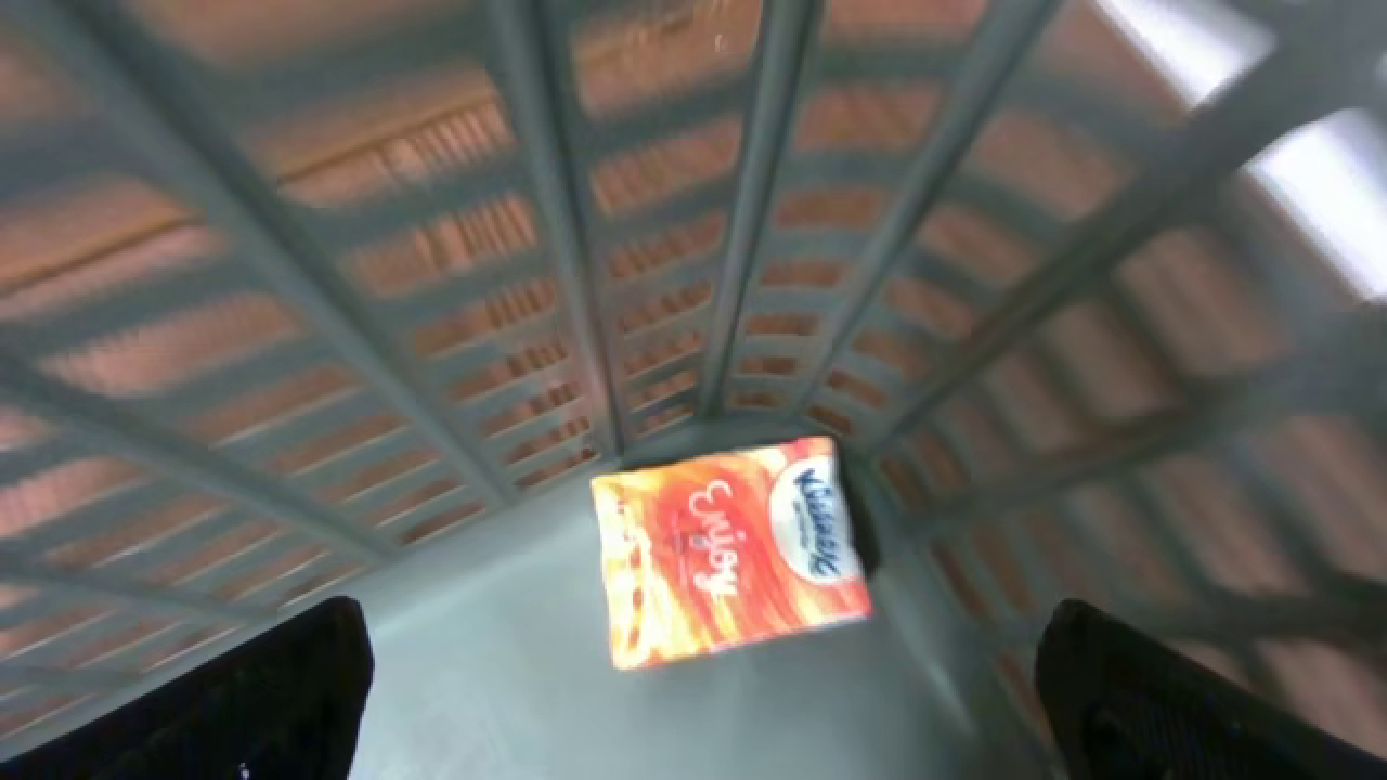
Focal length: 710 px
Width of the small orange box at (729, 560) please. (Unit: inches) Tell me briefly.

Side to side, the width of the small orange box at (729, 560) is about 2.9 inches.

Camera distance of the small orange box at (729, 560) (inches)? Tell me briefly.

Looking through the camera, the small orange box at (729, 560) is about 8.0 inches away.

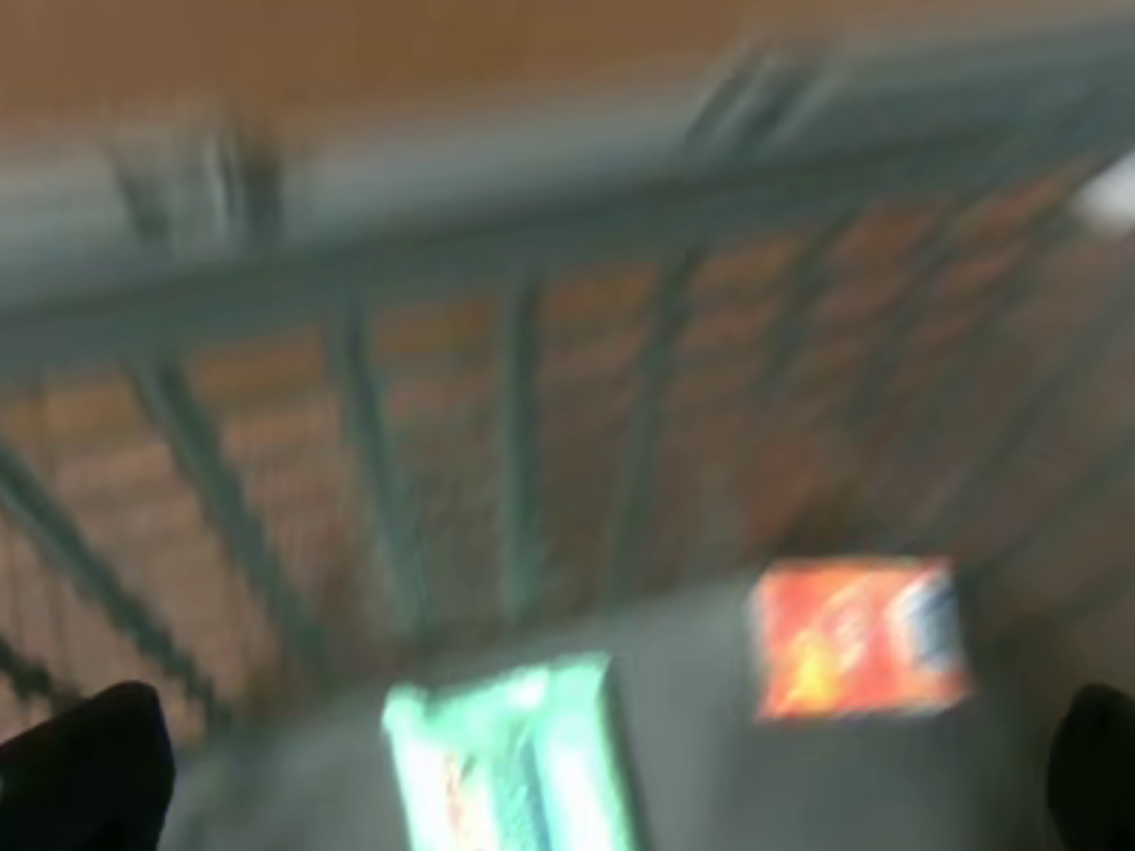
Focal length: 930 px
Camera distance of the small orange box at (857, 624) (inches)? Tell me briefly.

Looking through the camera, the small orange box at (857, 624) is about 14.4 inches away.

